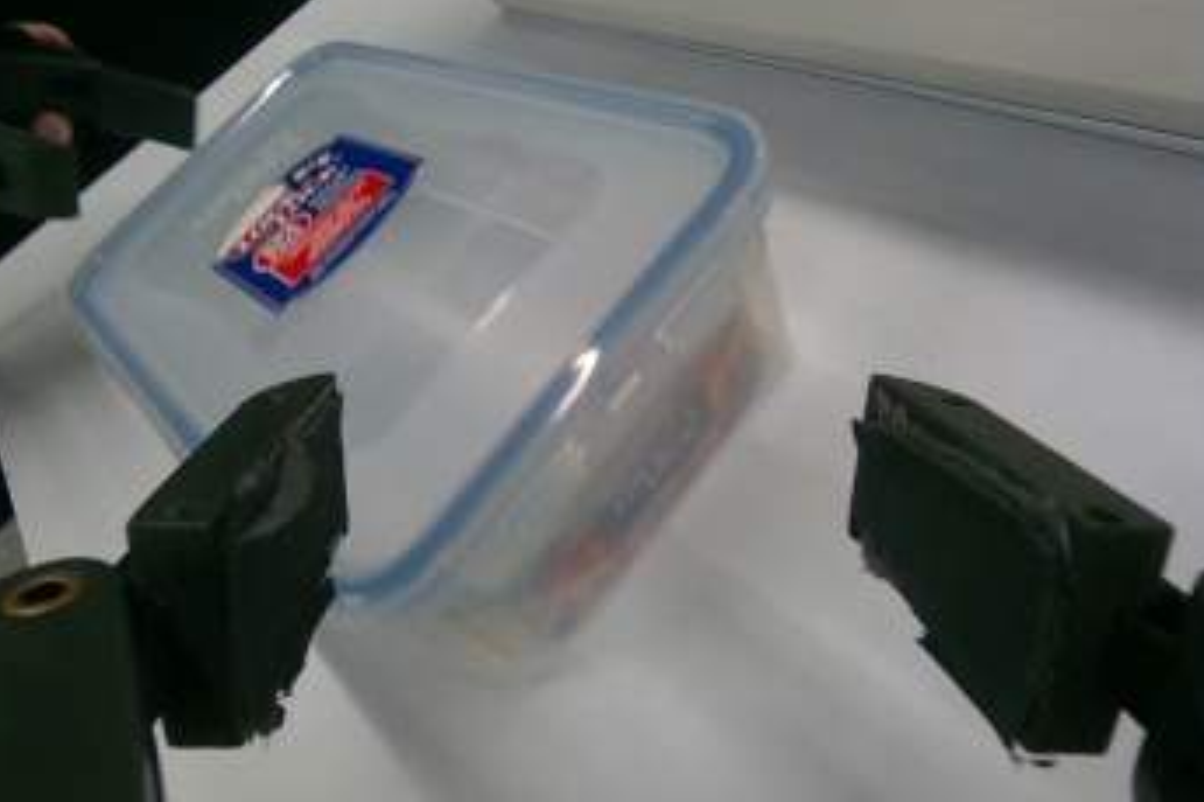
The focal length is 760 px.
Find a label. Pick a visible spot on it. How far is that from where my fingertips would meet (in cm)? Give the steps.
Where the fingertips would meet: pixel (593, 439), depth ≈ 11.2 cm
Label: pixel (313, 218), depth ≈ 19.5 cm
Forward = object depth - fingertip depth = 19.5 - 11.2 = 8.3 cm
Right of the fingertips ≈ -6.5 cm
Down from the fingertips ≈ -5.1 cm
Straight-line distance = sqrt(forward^2 + right^2 + down^2) = sqrt(8.3^2 + (-6.5)^2 + (-5.1)^2) = 11.7 cm
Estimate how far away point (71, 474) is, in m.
0.299
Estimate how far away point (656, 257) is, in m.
0.143
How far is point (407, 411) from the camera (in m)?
0.146
